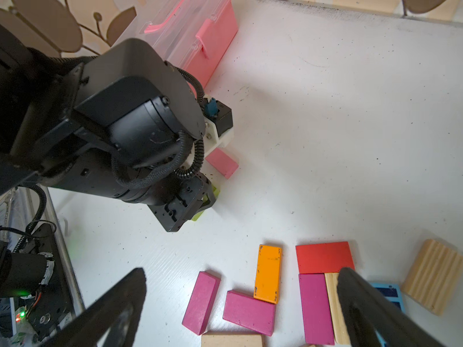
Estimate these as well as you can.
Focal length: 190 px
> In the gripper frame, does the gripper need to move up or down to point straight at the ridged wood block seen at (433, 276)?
down
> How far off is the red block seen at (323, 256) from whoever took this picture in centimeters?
around 22.8 centimetres
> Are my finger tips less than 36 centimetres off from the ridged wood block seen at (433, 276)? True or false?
true
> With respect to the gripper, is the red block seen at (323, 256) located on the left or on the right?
right
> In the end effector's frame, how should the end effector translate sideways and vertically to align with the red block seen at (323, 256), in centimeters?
right: 9.9 centimetres and down: 9.8 centimetres
